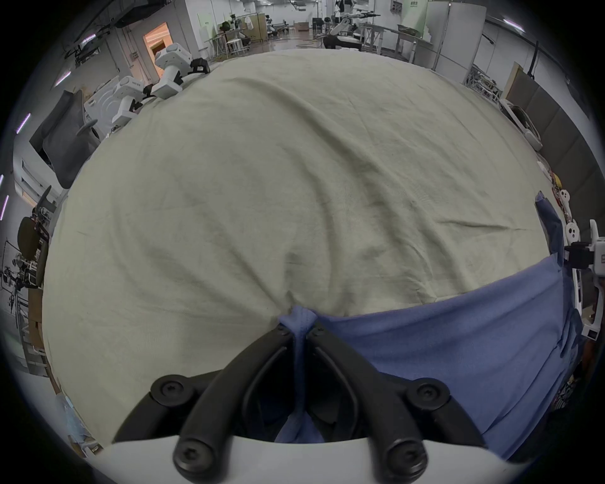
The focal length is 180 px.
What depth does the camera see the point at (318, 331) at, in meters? 0.086 meters.
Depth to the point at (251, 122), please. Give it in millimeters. 166 millimeters.
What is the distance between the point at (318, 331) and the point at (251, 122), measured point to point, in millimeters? 208 millimeters.
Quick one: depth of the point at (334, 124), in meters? 0.156 meters.
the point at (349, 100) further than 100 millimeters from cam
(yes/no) Yes.
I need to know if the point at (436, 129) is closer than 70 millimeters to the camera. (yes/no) No.
